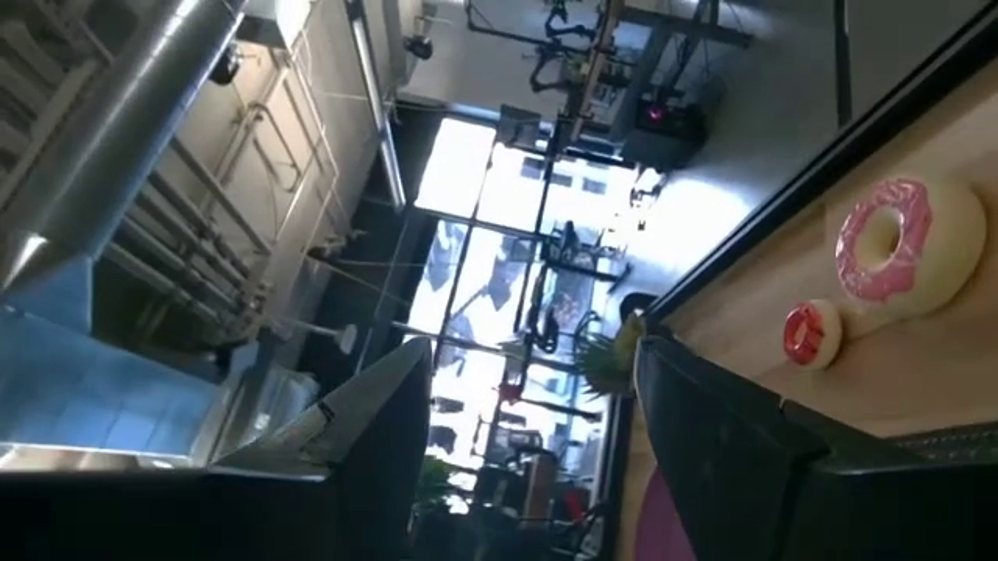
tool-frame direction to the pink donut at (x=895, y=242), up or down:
down
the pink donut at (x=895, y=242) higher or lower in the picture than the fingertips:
higher
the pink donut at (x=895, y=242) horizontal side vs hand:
right
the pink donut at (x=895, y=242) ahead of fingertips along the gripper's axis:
0.181 m
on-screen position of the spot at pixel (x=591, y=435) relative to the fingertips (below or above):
below
